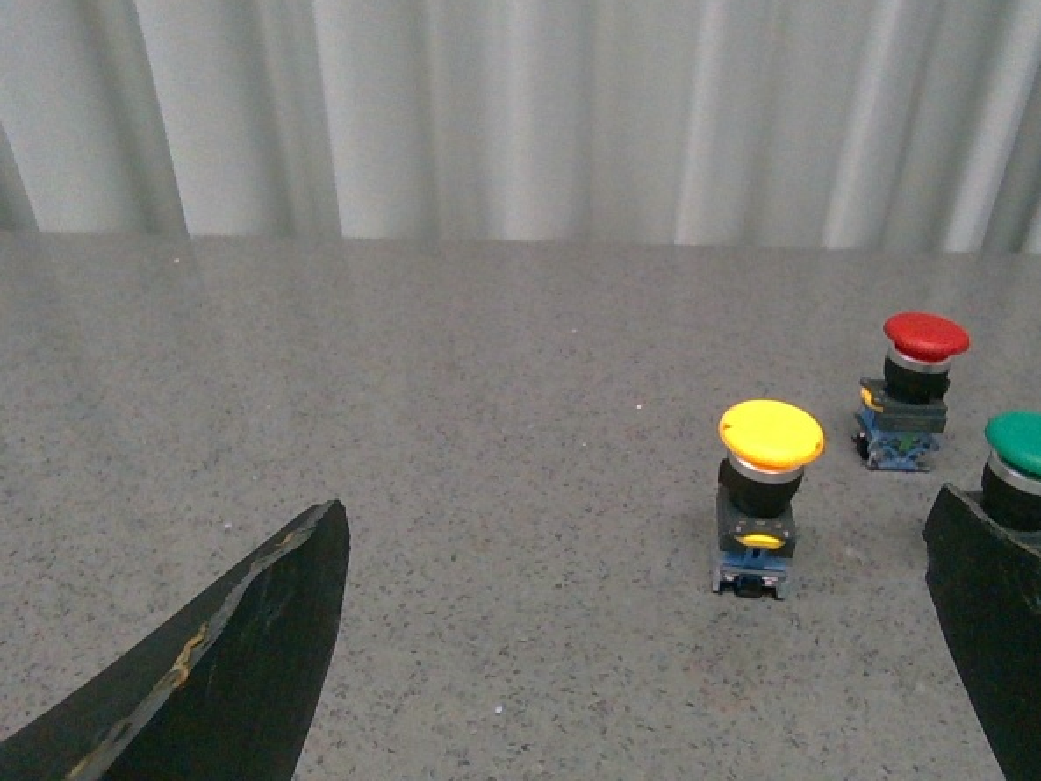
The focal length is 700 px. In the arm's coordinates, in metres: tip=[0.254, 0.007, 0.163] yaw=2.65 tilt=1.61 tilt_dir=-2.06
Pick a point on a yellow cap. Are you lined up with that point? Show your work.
Yellow cap: at (769, 434)
Spot straight below the gripper: below the picture
Offset right in the picture ~ 0.071 m
Offset up in the picture ~ 0.142 m
Picture right, in the arm's axes = (cos(yaw), sin(yaw)) = (cos(2.65), sin(2.65)) = (-0.882, 0.472)
Picture up, in the arm's axes = (-sin(yaw), cos(yaw)) = (-0.472, -0.882)
Move = offset right * picture right + offset up * picture up = 0.071 * (-0.882, 0.472) + 0.142 * (-0.472, -0.882) = (-0.130, -0.092) m
Target = tip + move = (0.254, 0.007) + (-0.130, -0.092) = (0.124, -0.085) m
Length of the move = sqrt((-0.130)**2 + (-0.092)**2) = 0.159 m
Lined up (within 0.02 m)? 0.159 >= 0.02, so no
